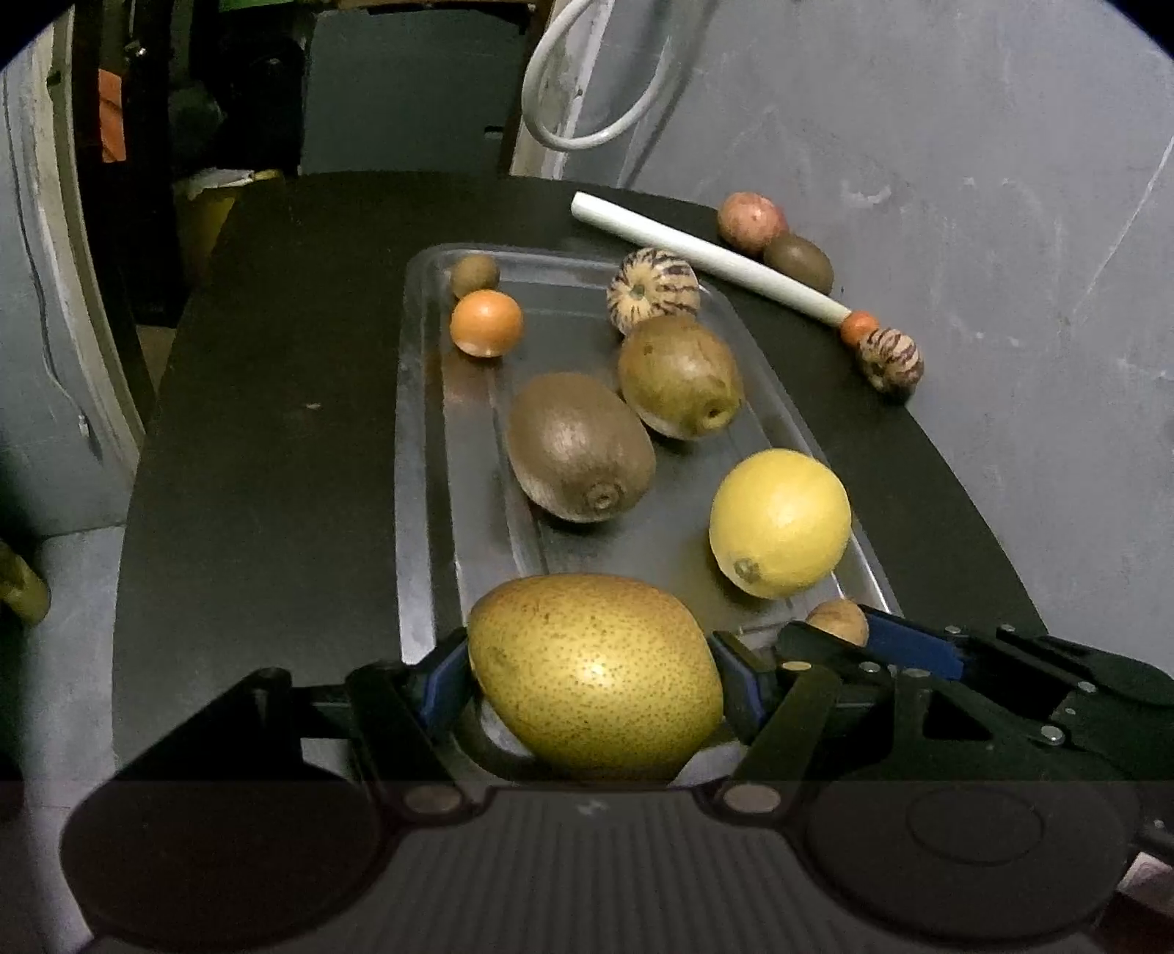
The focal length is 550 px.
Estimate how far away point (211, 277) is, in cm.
24.5
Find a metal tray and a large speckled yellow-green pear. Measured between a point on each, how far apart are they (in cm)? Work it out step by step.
Metal tray: at (419, 441), depth ≈ 19.5 cm
Large speckled yellow-green pear: at (595, 672), depth ≈ 10.9 cm
Difference across the image ≈ 8.8 cm
Depth difference = 19.5 - 10.9 = 8.6 cm
Straight-line distance = √(difference across the image² + depth difference²) = √(8.8² + 8.6²) = 12.3 cm
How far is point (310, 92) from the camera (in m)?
0.653
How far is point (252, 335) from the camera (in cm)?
22.6
